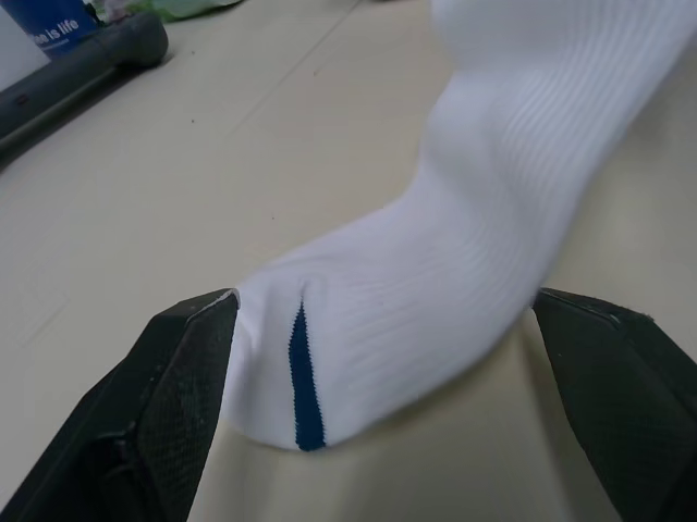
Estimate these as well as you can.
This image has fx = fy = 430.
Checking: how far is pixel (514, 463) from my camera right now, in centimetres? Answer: 9.3 centimetres
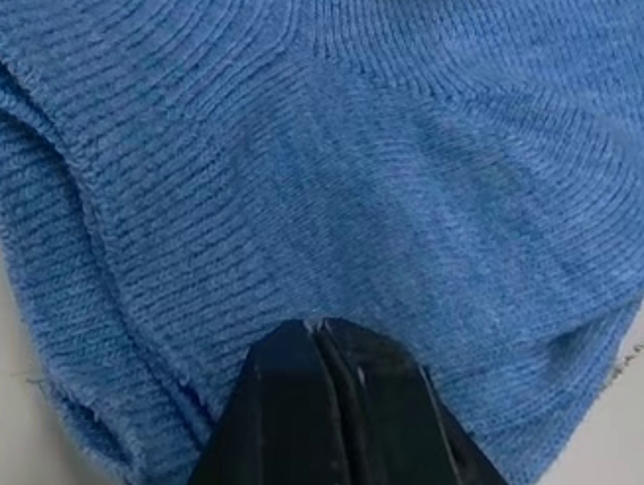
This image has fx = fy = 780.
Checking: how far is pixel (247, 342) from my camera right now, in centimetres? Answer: 9.1 centimetres
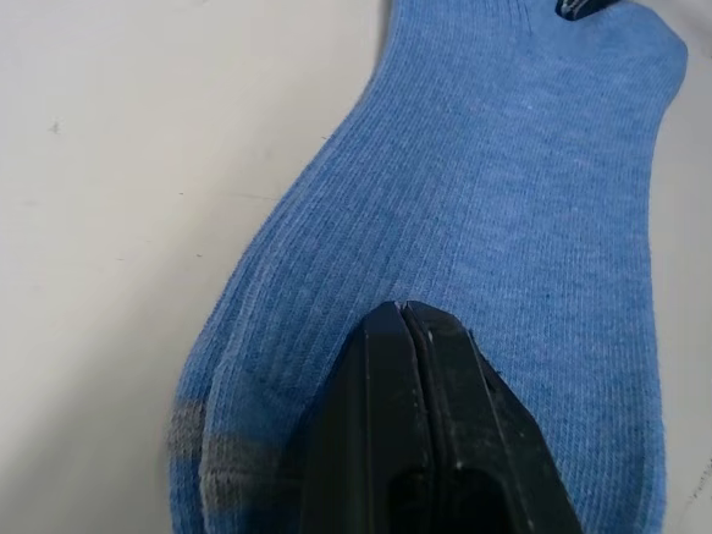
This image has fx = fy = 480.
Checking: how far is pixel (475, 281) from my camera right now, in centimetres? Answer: 10.3 centimetres
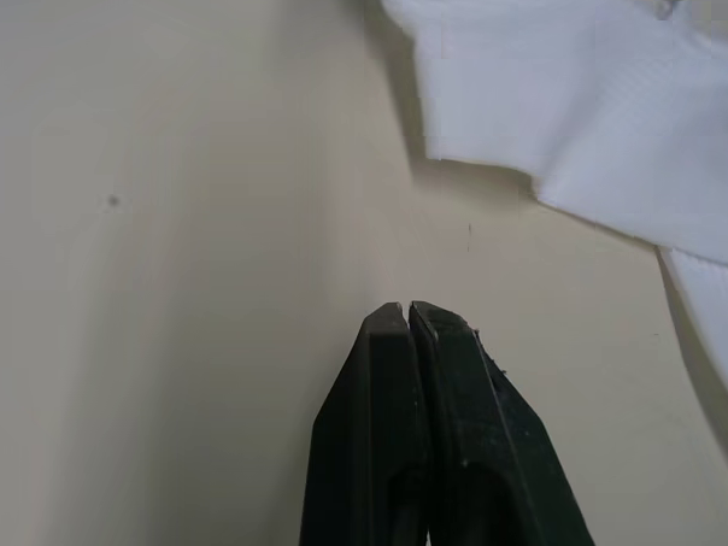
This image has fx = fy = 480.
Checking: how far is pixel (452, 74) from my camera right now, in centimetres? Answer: 14.7 centimetres
